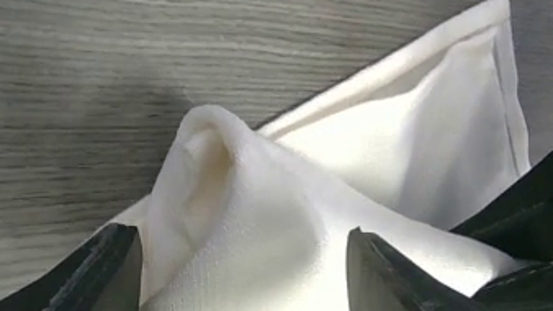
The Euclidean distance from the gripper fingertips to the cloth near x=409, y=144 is 10.3 cm.
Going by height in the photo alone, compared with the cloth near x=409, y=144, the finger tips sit lower.
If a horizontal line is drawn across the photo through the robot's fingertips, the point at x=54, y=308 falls below it.
